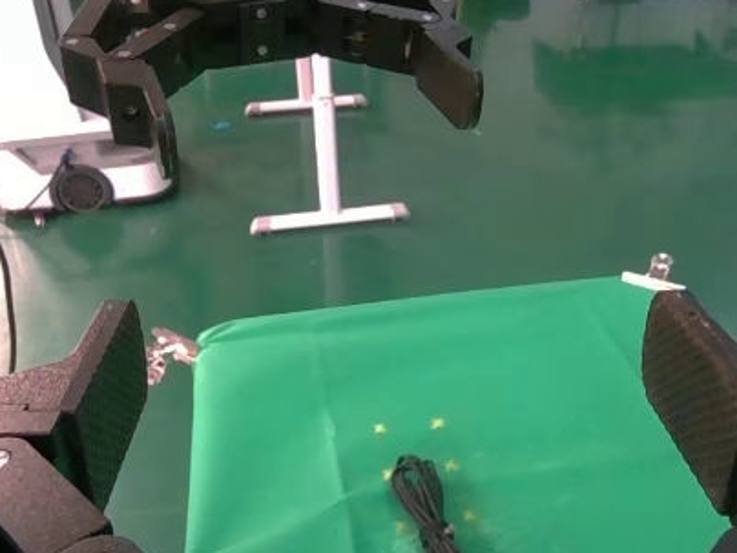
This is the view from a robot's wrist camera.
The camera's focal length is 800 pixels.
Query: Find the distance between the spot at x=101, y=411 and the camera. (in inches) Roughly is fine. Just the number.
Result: 5
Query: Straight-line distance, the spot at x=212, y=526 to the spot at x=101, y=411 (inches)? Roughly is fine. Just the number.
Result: 24
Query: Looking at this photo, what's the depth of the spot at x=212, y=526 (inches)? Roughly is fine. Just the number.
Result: 27
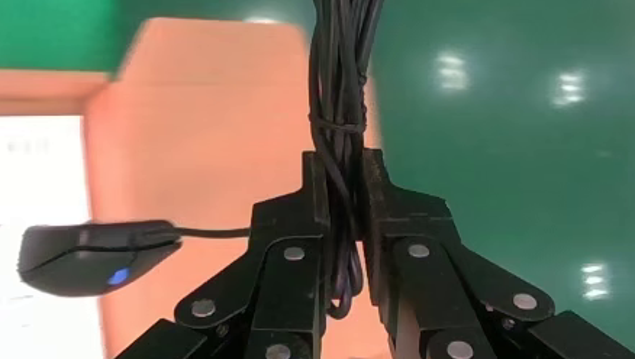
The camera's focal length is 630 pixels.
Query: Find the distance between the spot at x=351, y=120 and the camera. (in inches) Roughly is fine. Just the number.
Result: 6
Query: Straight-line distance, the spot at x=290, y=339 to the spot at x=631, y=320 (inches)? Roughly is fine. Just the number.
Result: 27
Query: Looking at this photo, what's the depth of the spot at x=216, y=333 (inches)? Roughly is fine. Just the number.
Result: 4
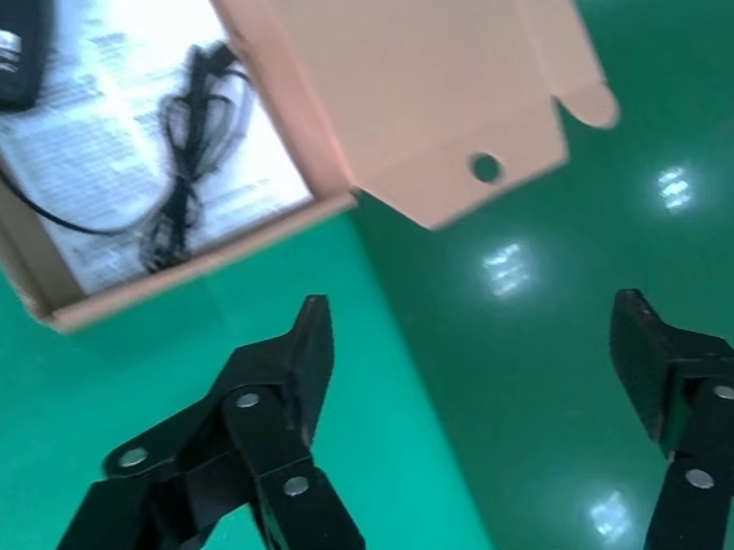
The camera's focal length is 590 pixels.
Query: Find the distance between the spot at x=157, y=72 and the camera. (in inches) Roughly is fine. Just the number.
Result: 15
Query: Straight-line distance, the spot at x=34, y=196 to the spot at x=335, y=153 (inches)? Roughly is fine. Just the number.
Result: 7
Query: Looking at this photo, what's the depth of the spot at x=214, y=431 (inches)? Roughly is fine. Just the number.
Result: 4
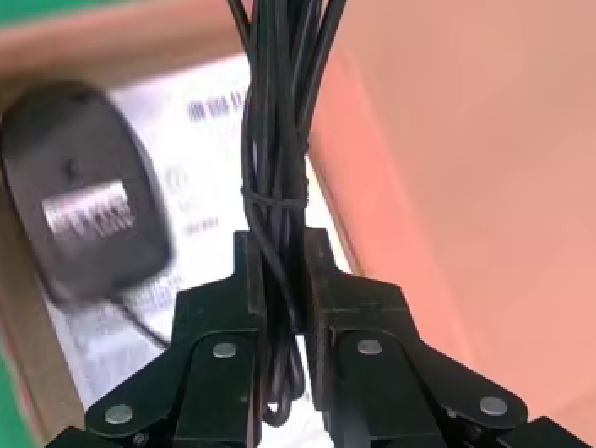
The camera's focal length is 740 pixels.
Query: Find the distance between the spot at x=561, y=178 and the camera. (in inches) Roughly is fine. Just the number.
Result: 15
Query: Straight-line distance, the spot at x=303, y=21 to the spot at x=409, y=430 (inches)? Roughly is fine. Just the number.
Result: 3
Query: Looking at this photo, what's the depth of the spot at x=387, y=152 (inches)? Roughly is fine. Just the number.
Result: 13
